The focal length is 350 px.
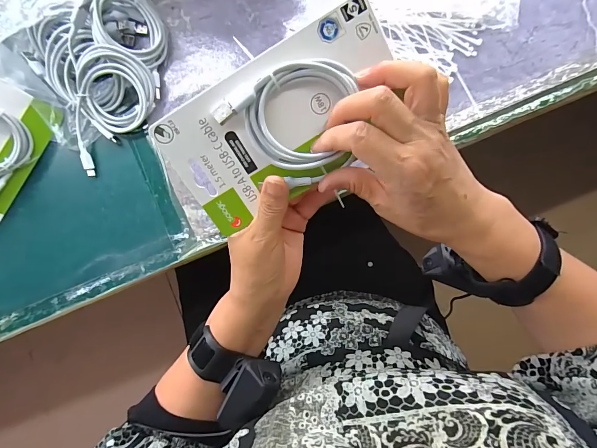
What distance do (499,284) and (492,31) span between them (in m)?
0.283

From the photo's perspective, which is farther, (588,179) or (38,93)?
(588,179)

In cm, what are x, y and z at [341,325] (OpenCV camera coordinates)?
(4.9, 11.6, 39.5)

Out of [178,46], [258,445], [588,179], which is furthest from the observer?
[588,179]

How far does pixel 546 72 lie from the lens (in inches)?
14.64

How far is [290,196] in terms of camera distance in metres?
0.270

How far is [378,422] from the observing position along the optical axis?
23.7cm

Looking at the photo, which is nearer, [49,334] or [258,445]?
[258,445]

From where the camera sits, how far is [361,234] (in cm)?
49.4

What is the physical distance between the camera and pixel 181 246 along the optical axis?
0.383 meters

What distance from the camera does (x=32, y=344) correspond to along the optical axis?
4.742 ft

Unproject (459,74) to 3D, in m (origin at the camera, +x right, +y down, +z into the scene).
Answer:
(0.175, -0.163, 0.380)

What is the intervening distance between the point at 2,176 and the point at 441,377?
484 mm

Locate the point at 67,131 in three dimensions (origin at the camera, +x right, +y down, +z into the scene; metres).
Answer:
(-0.270, -0.108, 0.402)

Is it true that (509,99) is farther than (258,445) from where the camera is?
Yes

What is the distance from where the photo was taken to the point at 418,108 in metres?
0.231

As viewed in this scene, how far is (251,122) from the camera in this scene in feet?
0.811

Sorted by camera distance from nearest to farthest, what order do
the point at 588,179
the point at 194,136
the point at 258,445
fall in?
the point at 258,445 < the point at 194,136 < the point at 588,179

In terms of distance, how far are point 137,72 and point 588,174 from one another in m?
1.650

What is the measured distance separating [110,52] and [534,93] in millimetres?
457

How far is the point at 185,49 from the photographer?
410mm

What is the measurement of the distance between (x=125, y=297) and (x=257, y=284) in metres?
1.795

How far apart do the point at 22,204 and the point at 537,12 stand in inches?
24.32
